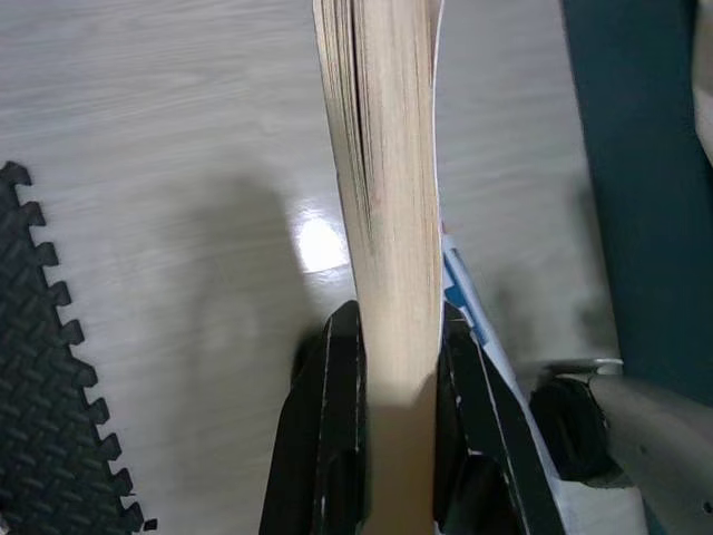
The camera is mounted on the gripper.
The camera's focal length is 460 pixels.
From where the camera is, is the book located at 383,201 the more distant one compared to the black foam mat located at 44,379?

No.

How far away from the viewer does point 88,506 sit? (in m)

0.590 meters.

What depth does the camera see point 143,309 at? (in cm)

62.4 centimeters.

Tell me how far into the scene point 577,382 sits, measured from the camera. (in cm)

41.6 centimeters.

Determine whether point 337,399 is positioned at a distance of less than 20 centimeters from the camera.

Yes.

